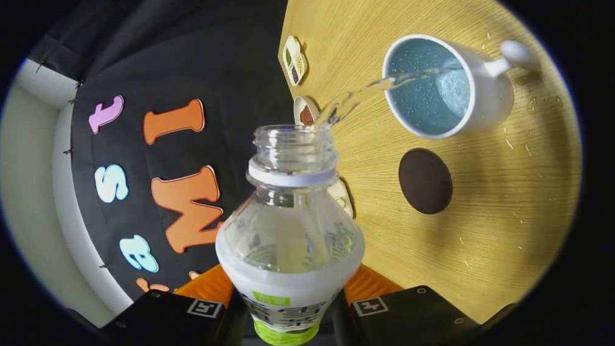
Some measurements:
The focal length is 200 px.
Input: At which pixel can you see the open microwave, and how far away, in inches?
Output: This photo doesn't show any open microwave.
Input: Let me know whether point [441, 237] is farther from the camera than 5.1in. Reply YES or NO.
Output: YES
Input: Who is nearer to the camera, point [190, 155] or point [329, 69]?
Output: Point [329, 69]
Input: Between the bottle and point [401, 168], which is nearer the lens?
Output: The bottle
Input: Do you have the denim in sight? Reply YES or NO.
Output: NO
